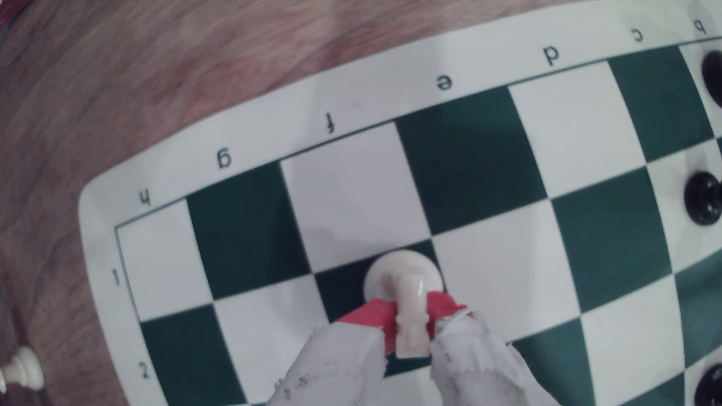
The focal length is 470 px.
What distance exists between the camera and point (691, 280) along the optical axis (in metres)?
0.121

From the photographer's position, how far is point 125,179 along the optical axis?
0.153 meters

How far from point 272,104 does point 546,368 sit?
0.398ft

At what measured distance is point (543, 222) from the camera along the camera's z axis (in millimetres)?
130

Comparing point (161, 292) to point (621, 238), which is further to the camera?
point (161, 292)

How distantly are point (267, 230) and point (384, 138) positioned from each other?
4.6 cm

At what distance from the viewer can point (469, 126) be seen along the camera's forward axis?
0.443ft

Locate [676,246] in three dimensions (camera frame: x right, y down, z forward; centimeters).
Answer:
(9.8, 1.1, 12.3)

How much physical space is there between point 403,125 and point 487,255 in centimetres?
4.6

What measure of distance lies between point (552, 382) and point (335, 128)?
105 mm

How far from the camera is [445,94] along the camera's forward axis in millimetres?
137

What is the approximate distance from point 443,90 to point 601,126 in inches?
2.04

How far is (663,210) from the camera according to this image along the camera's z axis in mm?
124

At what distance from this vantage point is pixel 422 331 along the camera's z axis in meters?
0.107

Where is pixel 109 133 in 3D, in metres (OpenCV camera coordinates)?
(-0.110, -0.032, 0.156)

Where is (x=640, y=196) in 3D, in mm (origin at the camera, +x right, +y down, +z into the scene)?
(83, -5, 126)

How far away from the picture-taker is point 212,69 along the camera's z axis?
5.88 inches

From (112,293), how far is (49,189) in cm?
6.5

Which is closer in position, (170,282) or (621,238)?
(621,238)

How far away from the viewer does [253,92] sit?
0.146 metres
